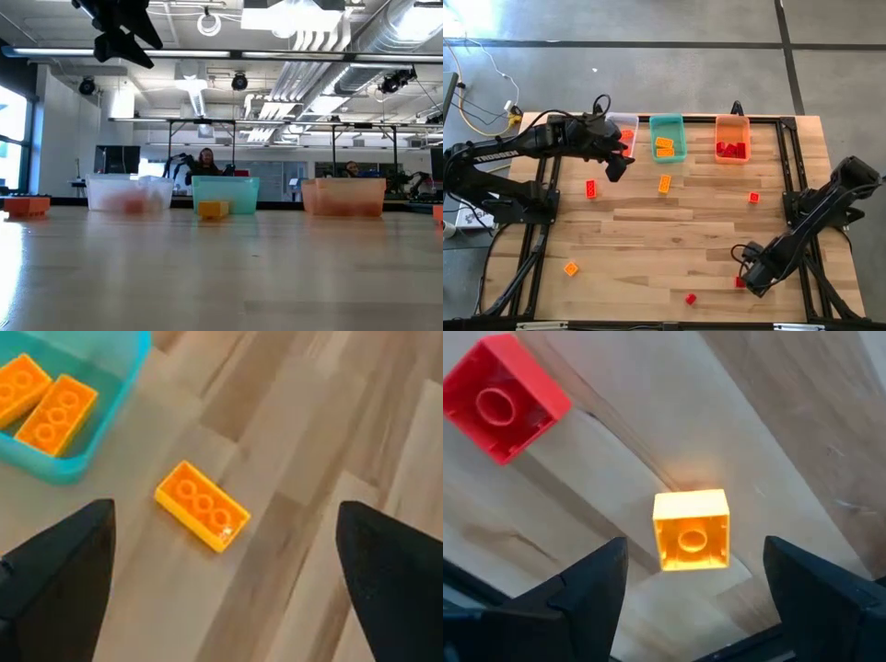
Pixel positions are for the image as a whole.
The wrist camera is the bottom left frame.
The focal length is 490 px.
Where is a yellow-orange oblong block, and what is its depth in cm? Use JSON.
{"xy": [202, 504], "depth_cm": 35.8}
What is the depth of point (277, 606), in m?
0.35
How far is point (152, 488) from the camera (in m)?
0.37
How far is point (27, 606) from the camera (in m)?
0.06
